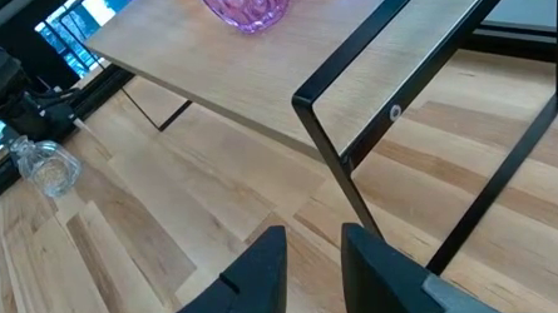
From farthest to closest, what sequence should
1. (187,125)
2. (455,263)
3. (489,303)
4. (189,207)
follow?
(187,125) → (189,207) → (455,263) → (489,303)

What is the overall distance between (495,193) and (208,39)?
236 mm

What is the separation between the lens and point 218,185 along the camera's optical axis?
425mm

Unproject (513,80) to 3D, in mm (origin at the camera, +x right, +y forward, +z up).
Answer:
(198, 346, 64)

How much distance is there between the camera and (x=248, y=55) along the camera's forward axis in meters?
0.263

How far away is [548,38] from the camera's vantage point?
0.340 metres

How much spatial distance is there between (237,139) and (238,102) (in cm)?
23.1

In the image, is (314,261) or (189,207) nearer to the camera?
(314,261)

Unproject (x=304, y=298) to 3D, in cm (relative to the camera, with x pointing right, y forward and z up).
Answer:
(1.9, 29.7, -10.5)

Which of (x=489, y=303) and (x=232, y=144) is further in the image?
(x=232, y=144)

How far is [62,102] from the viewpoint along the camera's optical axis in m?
0.693

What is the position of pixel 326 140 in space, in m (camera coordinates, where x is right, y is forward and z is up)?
(0.019, 0.160, 0.006)

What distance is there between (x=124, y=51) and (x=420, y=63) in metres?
0.288

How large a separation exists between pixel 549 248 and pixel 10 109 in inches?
27.16

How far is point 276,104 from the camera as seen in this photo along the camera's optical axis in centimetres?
21.5

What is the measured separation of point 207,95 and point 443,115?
21.2 cm

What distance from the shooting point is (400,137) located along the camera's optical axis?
0.359 metres

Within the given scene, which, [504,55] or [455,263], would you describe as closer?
[455,263]

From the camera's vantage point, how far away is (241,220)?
1.241ft

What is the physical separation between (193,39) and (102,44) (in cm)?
15.7

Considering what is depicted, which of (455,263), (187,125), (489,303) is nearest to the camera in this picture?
(489,303)

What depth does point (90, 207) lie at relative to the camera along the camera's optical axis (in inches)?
19.96

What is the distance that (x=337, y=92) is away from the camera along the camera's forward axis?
198 mm
